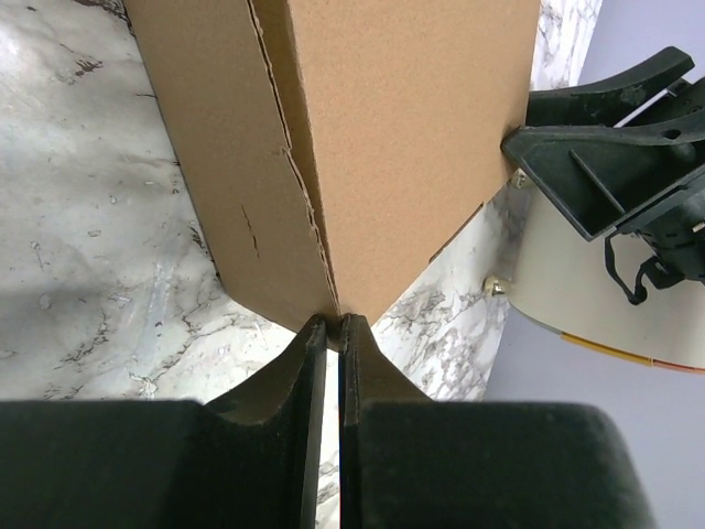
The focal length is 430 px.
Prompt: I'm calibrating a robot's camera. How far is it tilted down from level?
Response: 32 degrees.

